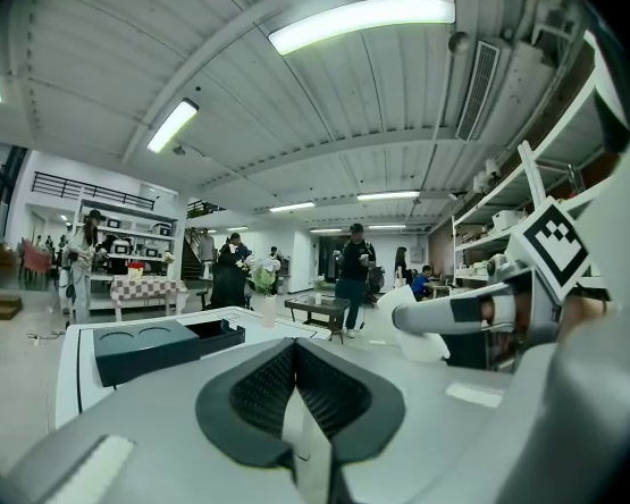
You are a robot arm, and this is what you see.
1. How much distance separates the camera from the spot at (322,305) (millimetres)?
1723
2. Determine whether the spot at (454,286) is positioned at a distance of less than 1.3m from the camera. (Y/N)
N
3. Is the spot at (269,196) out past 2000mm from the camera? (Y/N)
Y
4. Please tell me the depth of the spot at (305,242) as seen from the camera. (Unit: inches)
225.2
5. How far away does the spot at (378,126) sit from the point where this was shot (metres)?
1.957
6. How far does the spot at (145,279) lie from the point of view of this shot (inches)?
55.3
